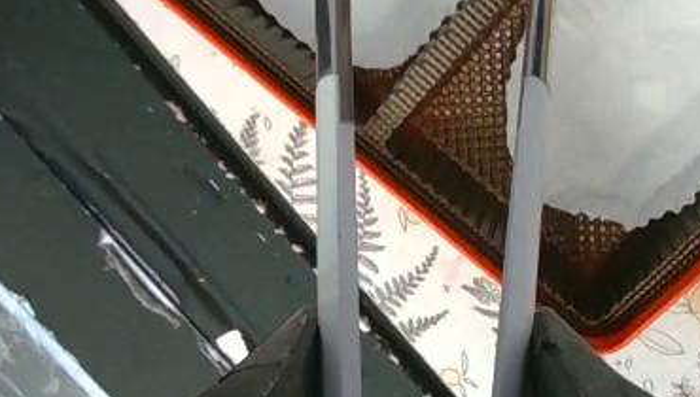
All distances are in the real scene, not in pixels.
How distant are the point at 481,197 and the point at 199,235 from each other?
0.123 metres

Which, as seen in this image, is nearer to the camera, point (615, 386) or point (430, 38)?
point (615, 386)

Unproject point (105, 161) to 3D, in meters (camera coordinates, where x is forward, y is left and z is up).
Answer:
(0.348, 0.099, 0.015)

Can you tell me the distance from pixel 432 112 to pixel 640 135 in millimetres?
76

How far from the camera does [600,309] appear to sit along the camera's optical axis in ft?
0.907

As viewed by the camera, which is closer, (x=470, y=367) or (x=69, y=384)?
(x=470, y=367)

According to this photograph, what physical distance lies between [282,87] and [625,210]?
0.130 m

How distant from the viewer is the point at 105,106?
341 millimetres

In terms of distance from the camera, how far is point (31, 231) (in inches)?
14.33

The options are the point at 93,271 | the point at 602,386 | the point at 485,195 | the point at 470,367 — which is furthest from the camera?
the point at 93,271

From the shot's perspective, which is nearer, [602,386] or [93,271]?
[602,386]

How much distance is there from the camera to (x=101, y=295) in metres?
0.367

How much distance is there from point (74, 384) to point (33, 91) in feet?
0.439

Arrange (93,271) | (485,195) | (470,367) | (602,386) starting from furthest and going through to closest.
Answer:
(93,271), (470,367), (485,195), (602,386)

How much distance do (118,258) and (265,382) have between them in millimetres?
270

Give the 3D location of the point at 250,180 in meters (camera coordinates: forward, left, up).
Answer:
(0.343, 0.040, 0.007)

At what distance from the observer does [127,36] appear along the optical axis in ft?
1.113

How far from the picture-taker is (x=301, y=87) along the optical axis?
270 mm

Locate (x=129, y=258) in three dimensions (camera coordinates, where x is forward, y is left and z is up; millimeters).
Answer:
(358, 93, -26)

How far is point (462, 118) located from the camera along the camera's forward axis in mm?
300

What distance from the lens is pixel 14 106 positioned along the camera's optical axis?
349 mm

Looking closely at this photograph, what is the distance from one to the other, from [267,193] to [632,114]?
0.490ft

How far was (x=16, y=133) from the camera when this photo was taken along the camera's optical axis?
35.2cm
